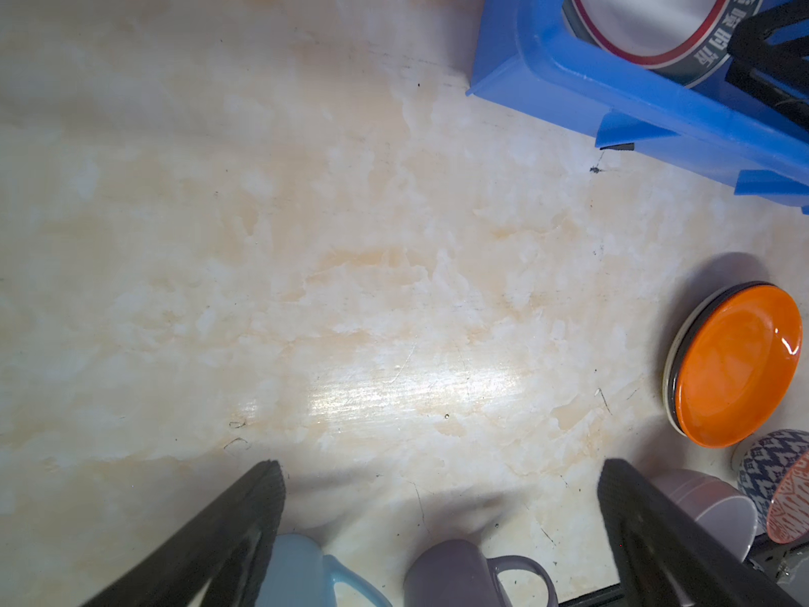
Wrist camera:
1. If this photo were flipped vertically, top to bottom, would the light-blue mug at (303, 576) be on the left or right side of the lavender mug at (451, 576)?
left
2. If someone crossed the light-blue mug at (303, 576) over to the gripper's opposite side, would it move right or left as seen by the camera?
right
